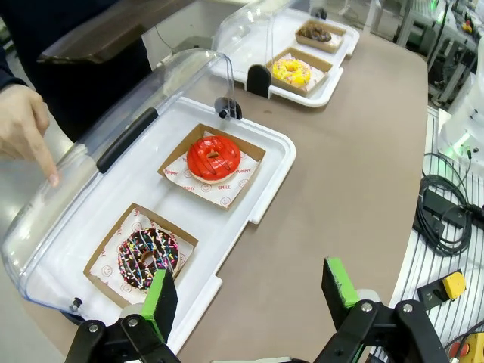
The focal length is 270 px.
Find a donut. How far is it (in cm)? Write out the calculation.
Position in the image: (214, 155)
Opposite edges: (187, 159), (240, 159)
Span in pixels = 240 - 187 = 53 px
Actual span: about 9.0 cm
Depth = focal length * actual span / span in pixels = 270 * 9.0 / 53 = 45.8 cm
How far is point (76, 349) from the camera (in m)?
0.072
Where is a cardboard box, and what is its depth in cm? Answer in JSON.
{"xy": [327, 47], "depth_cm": 67.0}
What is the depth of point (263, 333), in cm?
34.9
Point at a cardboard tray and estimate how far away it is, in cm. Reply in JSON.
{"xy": [318, 63], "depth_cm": 63.0}
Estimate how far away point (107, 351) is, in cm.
8.2
